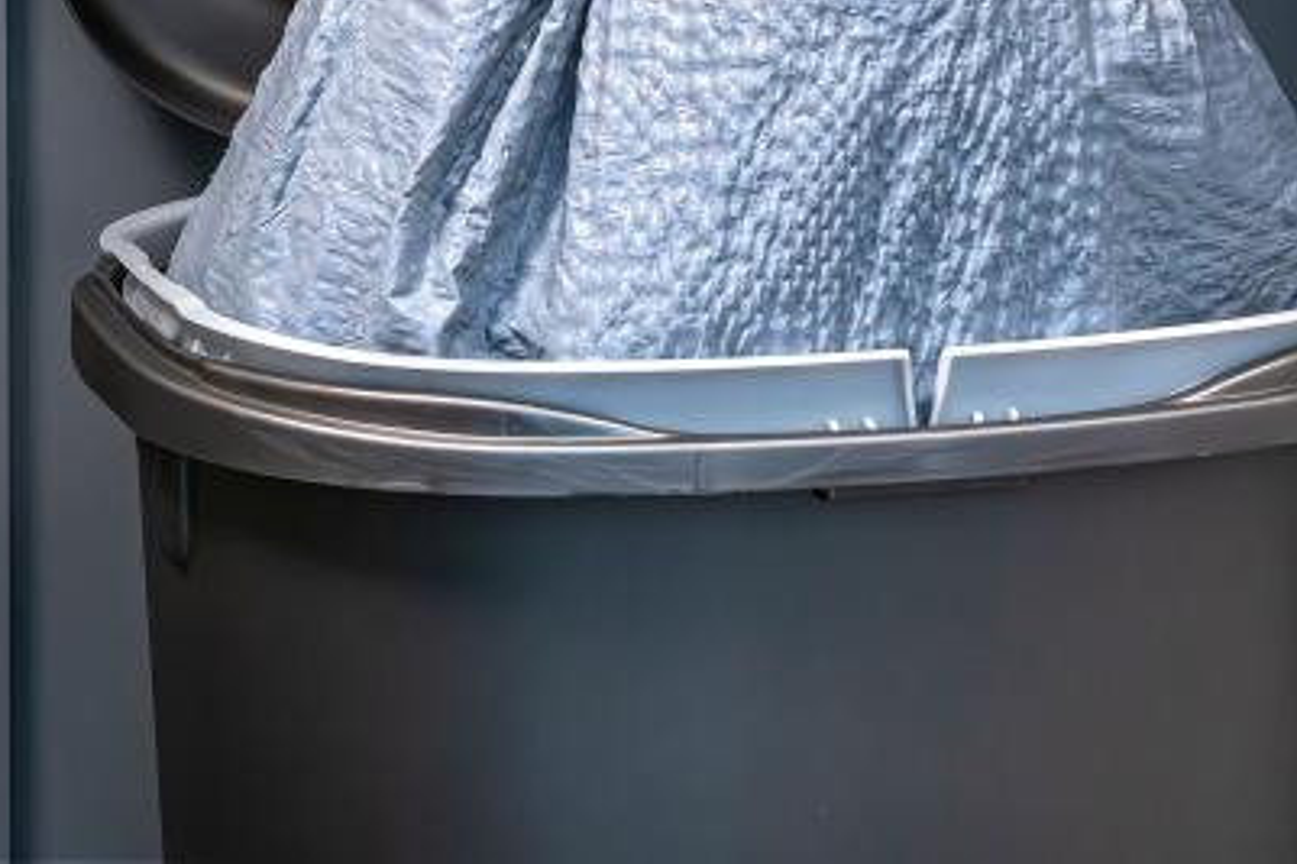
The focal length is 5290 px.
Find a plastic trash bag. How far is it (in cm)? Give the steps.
Position in the image: (764, 43)
Edges: (260, 82), (1240, 24)
Span in the image = sqrt((1240 - 260)**2 + (82 - 24)**2) = 982 px
Real span ~ 28.0 cm
Depth = focal length * real span / span in the image = 5290 * 28.0 / 982 = 150.8 cm
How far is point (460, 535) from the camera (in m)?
1.50
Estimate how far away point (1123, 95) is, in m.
1.51
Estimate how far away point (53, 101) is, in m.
1.71
